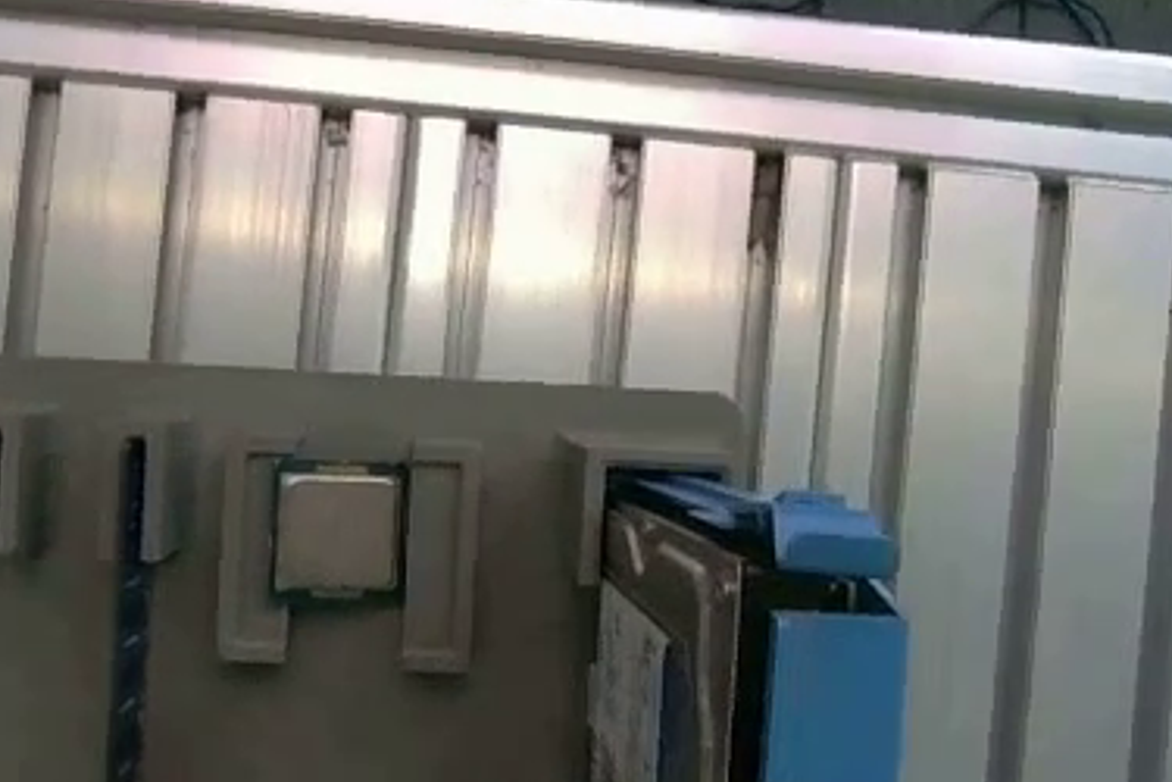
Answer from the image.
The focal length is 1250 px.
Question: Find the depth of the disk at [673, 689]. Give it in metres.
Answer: 0.214 metres

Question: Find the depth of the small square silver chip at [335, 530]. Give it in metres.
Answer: 0.319 metres

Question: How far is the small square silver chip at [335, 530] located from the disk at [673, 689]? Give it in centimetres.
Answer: 12.6 centimetres

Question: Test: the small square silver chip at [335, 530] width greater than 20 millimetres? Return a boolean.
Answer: true

